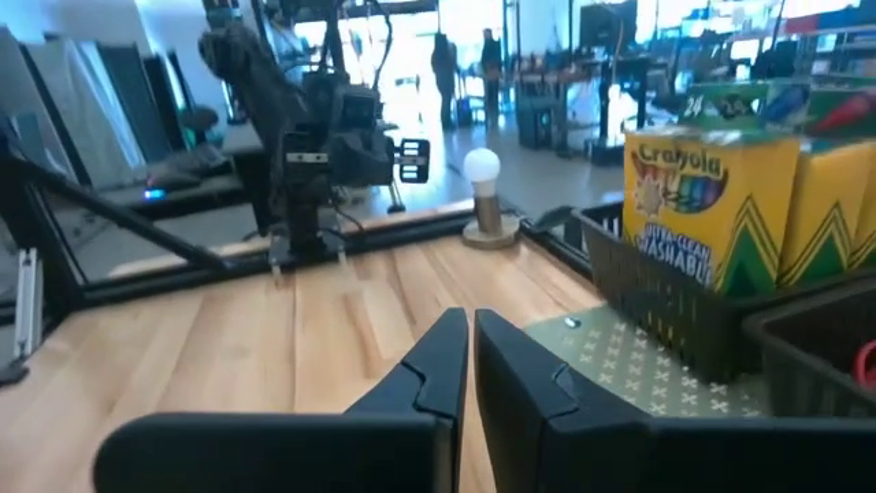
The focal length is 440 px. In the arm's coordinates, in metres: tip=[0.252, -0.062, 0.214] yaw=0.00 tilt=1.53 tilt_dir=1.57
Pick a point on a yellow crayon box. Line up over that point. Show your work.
Yellow crayon box: at (831, 169)
Spot straight below the gripper: below the picture
Error right in the picture ≈ 0.136 m
Error up in the picture ≈ 0.066 m
Picture right, in the arm's axes = (cos(yaw), sin(yaw)) = (cos(0.00), sin(0.00)) = (1.000, 0.000)
Picture up, in the arm's axes = (-sin(yaw), cos(yaw)) = (0.000, 1.000)
Move = error right · picture right + error up · picture up = 0.136 · (1.000, 0.000) + 0.066 · (0.000, 1.000) = (0.136, 0.066) m
Target = tip + move = (0.252, -0.062) + (0.136, 0.066) = (0.388, 0.004) m
Length of the move = √(0.136² + 0.066²) = 0.151 m
Lined up before the move (within 0.02 m)? 0.151 ≥ 0.02, so no
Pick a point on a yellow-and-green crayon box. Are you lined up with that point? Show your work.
Yellow-and-green crayon box: at (706, 178)
Spot straight below the gripper: below the picture
Error right in the picture ≈ 0.100 m
Error up in the picture ≈ 0.081 m
Picture right, in the arm's axes = (cos(yaw), sin(yaw)) = (cos(0.00), sin(0.00)) = (1.000, 0.000)
Picture up, in the arm's axes = (-sin(yaw), cos(yaw)) = (0.000, 1.000)
Move = error right · picture right + error up · picture up = 0.100 · (1.000, 0.000) + 0.081 · (0.000, 1.000) = (0.100, 0.081) m
Target = tip + move = (0.252, -0.062) + (0.100, 0.081) = (0.352, 0.019) m
Length of the move = √(0.100² + 0.081²) = 0.129 m
Lined up (within 0.02 m)? 0.129 ≥ 0.02, so no
